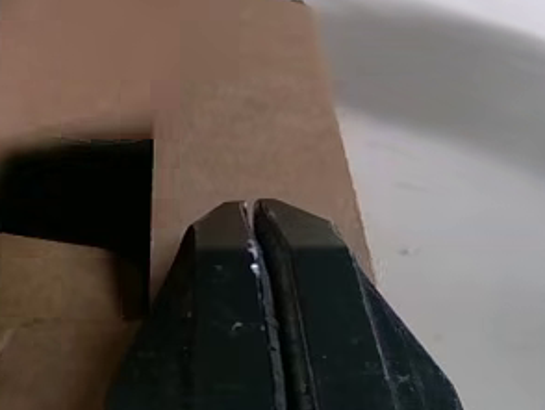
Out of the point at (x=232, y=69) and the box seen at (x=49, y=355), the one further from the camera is the point at (x=232, y=69).
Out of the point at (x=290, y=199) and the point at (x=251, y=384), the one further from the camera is the point at (x=290, y=199).
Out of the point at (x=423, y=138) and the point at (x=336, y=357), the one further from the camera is the point at (x=423, y=138).
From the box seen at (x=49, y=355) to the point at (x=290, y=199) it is 4.3 cm.
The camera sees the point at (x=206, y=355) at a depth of 6.3 cm.
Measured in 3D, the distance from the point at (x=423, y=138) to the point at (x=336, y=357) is 19.4 cm.
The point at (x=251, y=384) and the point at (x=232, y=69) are 7.3 cm apart.
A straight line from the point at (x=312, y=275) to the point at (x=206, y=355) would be 1.4 cm long.
